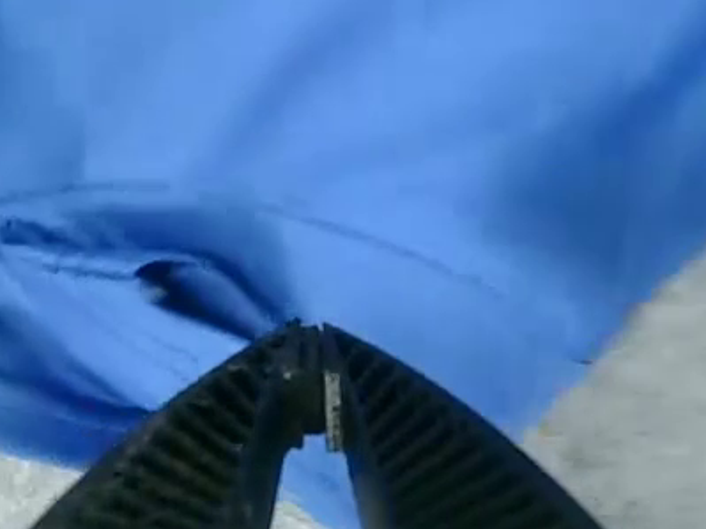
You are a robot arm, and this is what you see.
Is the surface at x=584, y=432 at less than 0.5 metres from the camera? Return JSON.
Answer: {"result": true}
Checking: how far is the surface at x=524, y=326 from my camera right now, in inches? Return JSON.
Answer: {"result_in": 7.3}
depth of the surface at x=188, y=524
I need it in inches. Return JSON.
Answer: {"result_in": 3.6}
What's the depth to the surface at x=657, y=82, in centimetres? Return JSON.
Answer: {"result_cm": 14.9}
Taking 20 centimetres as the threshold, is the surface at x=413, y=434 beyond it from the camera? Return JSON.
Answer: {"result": false}
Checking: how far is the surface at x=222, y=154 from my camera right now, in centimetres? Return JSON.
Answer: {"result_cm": 17.3}
